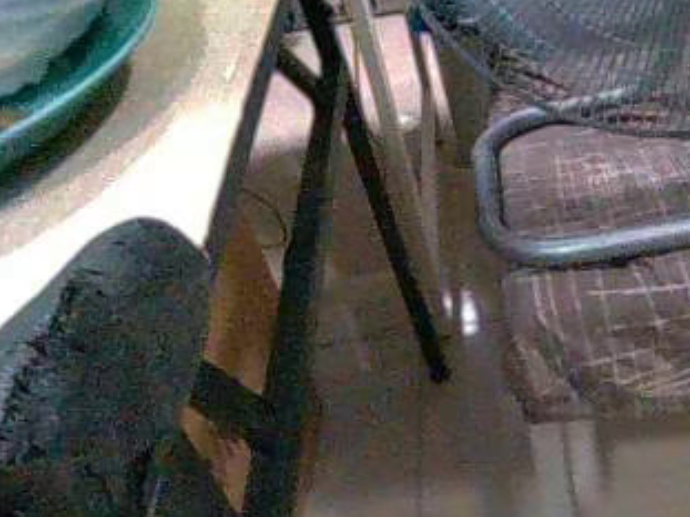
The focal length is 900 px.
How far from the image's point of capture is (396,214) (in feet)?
3.034

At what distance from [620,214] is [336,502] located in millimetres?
482

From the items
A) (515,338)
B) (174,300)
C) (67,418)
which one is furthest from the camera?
(515,338)

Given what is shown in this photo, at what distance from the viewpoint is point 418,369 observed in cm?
105.9

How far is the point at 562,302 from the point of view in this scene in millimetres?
613

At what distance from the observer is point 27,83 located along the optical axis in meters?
0.400

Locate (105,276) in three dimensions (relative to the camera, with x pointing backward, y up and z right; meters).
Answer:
(-0.084, -0.001, -0.021)

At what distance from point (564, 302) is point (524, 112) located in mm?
203

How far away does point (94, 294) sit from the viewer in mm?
80

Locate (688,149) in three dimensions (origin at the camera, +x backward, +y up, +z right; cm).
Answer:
(-64.0, 8.0, 25.5)

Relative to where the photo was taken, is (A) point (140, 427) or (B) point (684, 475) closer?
(A) point (140, 427)

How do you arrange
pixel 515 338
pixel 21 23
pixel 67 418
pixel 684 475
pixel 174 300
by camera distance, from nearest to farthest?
pixel 67 418
pixel 174 300
pixel 21 23
pixel 515 338
pixel 684 475

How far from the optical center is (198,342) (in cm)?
9.9

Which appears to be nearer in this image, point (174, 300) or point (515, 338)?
point (174, 300)

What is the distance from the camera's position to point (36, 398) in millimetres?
69

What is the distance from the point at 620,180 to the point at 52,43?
0.413 m

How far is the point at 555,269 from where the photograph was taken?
0.618m

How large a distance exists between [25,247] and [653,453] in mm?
723

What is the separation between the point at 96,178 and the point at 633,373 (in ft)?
1.370

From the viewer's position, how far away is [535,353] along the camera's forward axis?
0.633m

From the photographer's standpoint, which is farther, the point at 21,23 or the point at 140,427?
the point at 21,23

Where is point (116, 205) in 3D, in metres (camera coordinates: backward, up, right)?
(-0.323, 0.019, -0.079)
